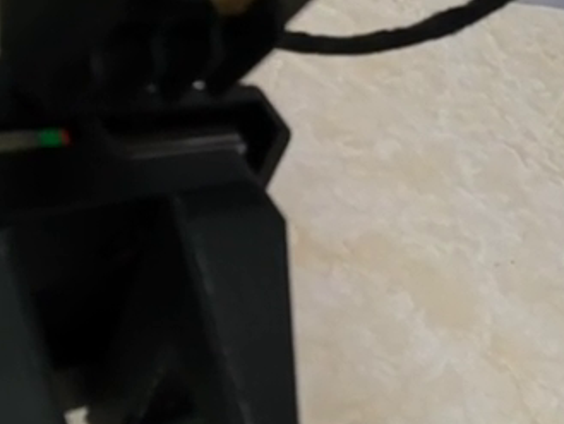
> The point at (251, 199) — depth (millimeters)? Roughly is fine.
146 millimetres
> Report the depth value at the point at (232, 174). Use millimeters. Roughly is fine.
150 millimetres
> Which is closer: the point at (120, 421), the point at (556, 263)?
the point at (120, 421)
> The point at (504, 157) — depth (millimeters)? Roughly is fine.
604 millimetres
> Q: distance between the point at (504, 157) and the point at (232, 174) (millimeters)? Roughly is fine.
484 millimetres
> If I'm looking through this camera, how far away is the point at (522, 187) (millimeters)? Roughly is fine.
585 millimetres
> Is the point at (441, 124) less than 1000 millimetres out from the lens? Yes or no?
yes
